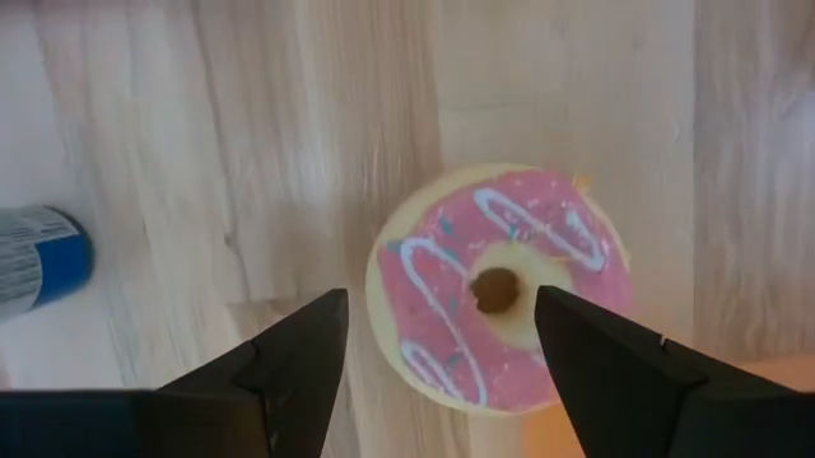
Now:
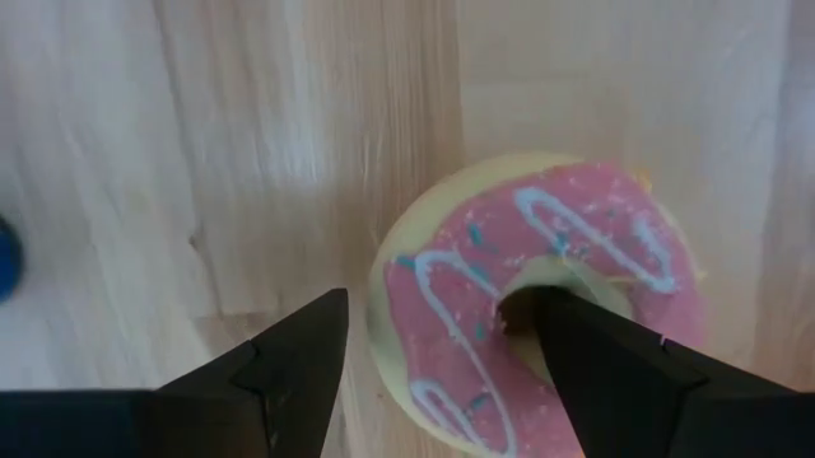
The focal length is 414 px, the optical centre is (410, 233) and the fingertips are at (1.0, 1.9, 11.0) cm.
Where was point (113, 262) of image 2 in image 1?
[165, 260]
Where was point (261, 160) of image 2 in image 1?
[283, 172]
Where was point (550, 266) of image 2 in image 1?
[507, 250]
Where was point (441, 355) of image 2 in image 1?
[423, 322]
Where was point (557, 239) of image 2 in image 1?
[509, 228]
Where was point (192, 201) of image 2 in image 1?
[227, 206]
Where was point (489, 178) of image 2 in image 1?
[456, 182]
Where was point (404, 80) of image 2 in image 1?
[394, 105]
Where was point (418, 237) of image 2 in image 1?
[403, 228]
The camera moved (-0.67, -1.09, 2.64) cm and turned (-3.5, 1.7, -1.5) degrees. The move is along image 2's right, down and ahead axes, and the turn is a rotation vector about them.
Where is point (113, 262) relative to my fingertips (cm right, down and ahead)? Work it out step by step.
Same point in image 1: (165, 260)
Lens distortion: small
Without the rotation = (165, 260) rotated by (3.5, -1.7, 1.5) degrees = (148, 228)
Parallax in x = 148 - 113 = 35 px
Pixels from centre = 148 - 410 = -262 px
Depth = (focal length * move right - pixels from centre * move ahead) / parallax = (414 * (-0.67) - (-262) * 2.64) / 35 = (-277.38 - (-691.68)) / 35 = 414.3 / 35 = 11.8 cm
Right of the camera = (x - centre x) * depth / focal length = (113 - 410) * 11.8 / 414 = -8.5 cm
Down from the camera = (y - centre y) * depth / focal length = (262 - 233) * 11.8 / 414 = 0.8 cm
From the fingertips = (right, down, depth) - fingertips = (-8.5, 0.8, 11.8) - (1.0, 1.9, 11.0) = (-9.5, -1.1, 0.8) cm
Between the fingers? no
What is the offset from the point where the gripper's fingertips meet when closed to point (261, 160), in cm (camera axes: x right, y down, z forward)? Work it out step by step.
Same point in image 1: (283, 172)
Lens distortion: small, but the parallax is too slight for a reliable depth
Estimated depth: about 11.5 cm
Right of the camera = (x - centre x) * depth / focal length = (261 - 410) * 11.5 / 414 = -4.1 cm
Down from the camera = (y - centre y) * depth / focal length = (160 - 233) * 11.5 / 414 = -2.0 cm
From the fingertips = (right, down, depth) - fingertips = (-4.1, -2.0, 11.5) - (1.0, 1.9, 11.0) = (-5.1, -3.9, 0.5) cm
Between the fingers? no
